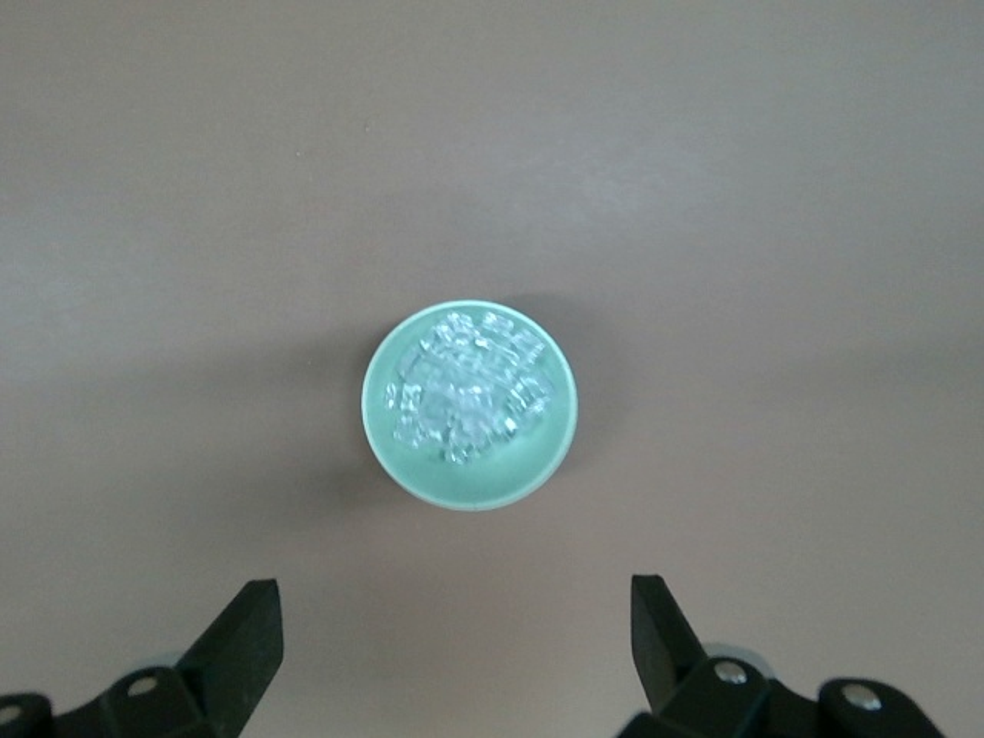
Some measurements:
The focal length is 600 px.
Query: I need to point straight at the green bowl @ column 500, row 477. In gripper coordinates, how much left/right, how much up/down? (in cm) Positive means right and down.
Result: 1.6, 3.9
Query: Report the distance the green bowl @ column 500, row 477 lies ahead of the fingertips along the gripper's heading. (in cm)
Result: 23.6
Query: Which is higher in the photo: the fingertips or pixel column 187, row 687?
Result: the fingertips
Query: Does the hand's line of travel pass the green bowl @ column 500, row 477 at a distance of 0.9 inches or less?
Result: nope
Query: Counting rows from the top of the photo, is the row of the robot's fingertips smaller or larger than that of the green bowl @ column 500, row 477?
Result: larger
